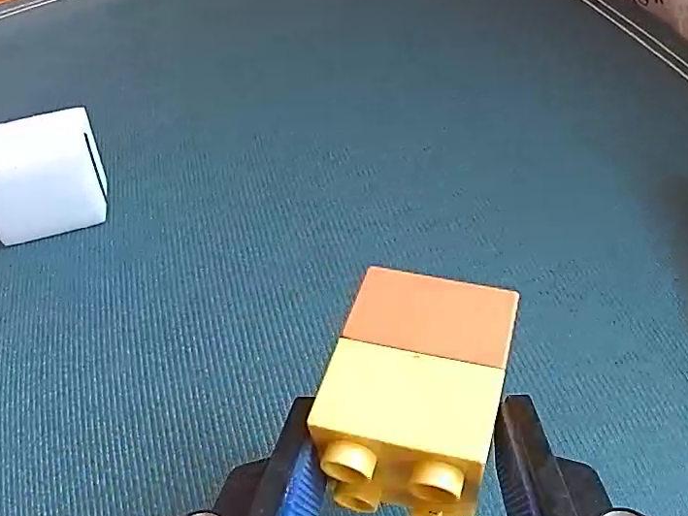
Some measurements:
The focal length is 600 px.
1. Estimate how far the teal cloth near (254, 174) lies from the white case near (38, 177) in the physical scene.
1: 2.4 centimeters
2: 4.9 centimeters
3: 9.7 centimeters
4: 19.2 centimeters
3
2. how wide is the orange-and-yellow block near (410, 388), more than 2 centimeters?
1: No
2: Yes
2
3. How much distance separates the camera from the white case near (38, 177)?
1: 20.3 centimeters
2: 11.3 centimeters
1
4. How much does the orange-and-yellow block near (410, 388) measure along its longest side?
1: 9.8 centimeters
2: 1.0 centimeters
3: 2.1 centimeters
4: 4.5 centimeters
4
